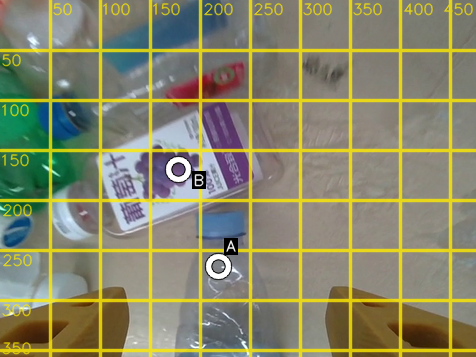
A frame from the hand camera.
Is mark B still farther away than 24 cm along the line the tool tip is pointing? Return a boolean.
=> False
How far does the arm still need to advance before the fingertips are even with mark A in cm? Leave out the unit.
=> 9.6
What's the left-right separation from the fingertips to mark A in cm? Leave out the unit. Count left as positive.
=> 0.6
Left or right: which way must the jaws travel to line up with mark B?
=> left
